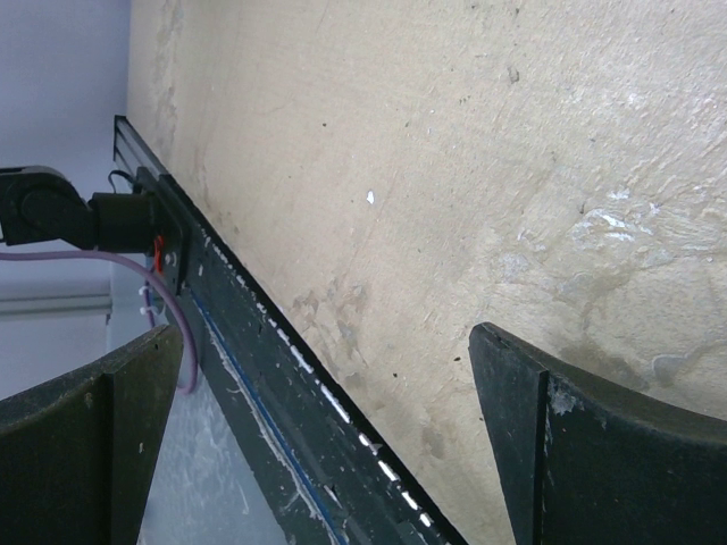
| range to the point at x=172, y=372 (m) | 0.138 |
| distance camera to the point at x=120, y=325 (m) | 0.734 |
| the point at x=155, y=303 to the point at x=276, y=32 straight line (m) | 0.363 |
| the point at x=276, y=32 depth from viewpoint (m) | 0.291 |
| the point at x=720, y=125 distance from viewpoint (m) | 0.118 |
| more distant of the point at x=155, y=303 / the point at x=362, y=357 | point at x=155, y=303 |
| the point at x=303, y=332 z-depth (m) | 0.281 |
